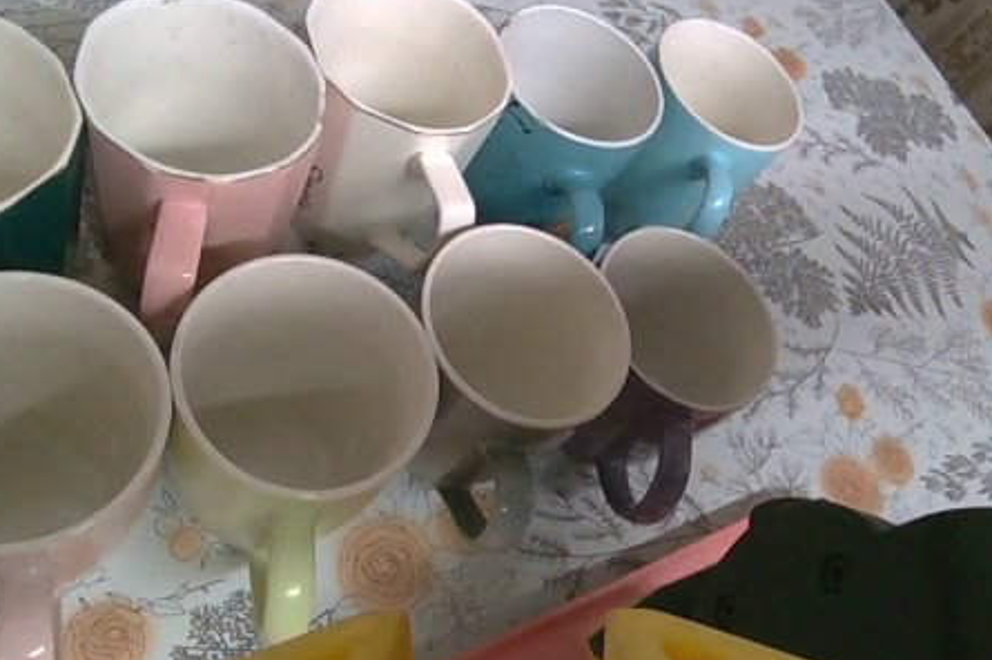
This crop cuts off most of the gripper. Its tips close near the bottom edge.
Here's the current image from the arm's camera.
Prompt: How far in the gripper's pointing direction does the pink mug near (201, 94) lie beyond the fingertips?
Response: Roughly 26.0 cm.

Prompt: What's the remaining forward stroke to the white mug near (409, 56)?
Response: 30.8 cm in the pointing direction.

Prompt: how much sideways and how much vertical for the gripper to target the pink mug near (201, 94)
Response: Adjust 11.2 cm to the left and 1.0 cm up.

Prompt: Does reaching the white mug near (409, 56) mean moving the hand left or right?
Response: My answer: left.

